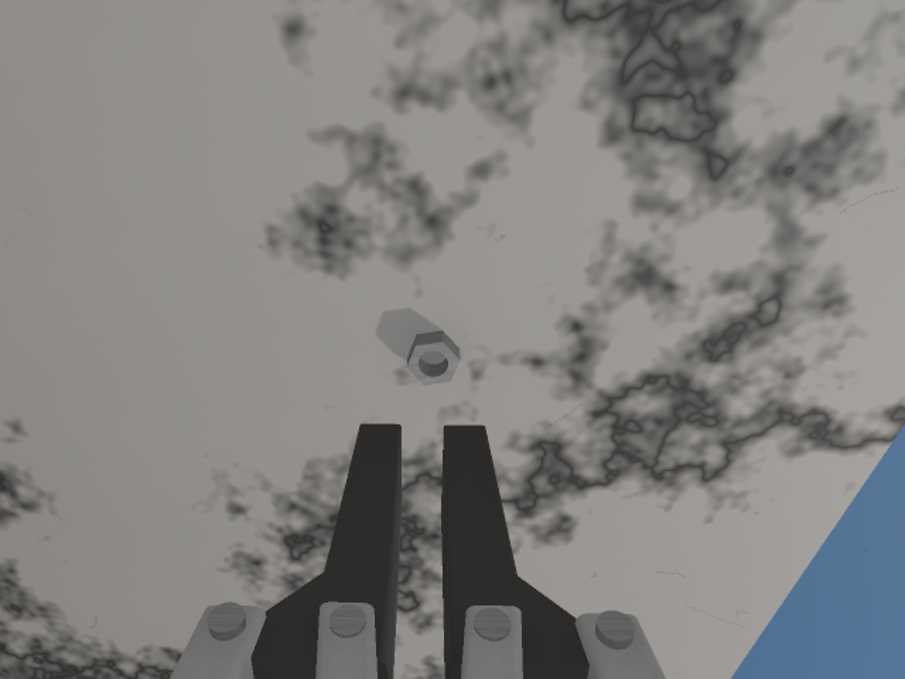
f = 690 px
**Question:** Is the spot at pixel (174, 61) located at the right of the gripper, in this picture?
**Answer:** No.

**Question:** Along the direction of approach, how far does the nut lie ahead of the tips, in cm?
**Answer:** 10.4

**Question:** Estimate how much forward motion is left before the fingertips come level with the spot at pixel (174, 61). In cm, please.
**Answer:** 11.0

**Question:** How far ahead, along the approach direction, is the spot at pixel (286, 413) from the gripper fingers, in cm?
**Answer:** 10.9

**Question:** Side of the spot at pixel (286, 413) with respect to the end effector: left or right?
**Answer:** left

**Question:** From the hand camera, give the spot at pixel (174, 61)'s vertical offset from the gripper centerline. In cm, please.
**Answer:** 5.9 up

